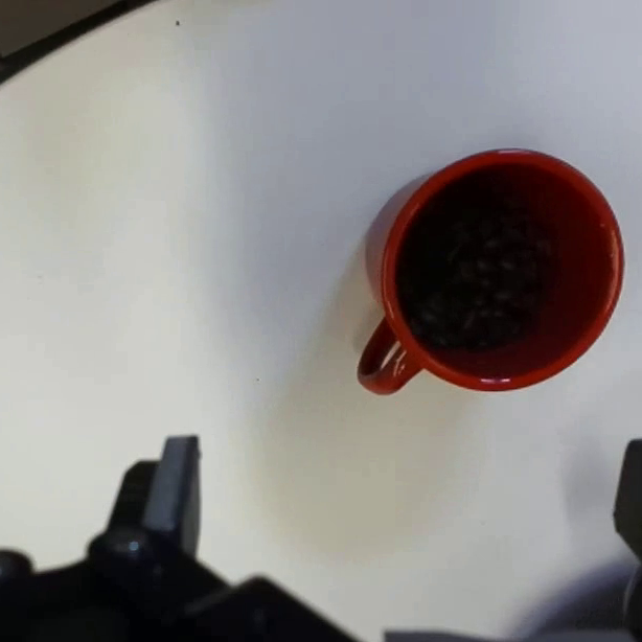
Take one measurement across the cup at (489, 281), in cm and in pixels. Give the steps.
True size ≈ 9.1 cm
Edge pixels: (487, 152), (492, 390)
Size in pixels = √((492 - 487)² + (390 - 152)²) = 238 px
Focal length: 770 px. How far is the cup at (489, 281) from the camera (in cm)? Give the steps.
Depth = focal length · true size / size in pixels = 770 · 9.1 / 238 = 29.4 cm
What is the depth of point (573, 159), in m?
0.360
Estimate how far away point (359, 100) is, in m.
0.354
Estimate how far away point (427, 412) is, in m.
0.394
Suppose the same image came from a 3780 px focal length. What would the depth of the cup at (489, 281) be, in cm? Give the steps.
Depth = focal length · true size / size in pixels = 3780 · 9.1 / 238 = 144.5 cm
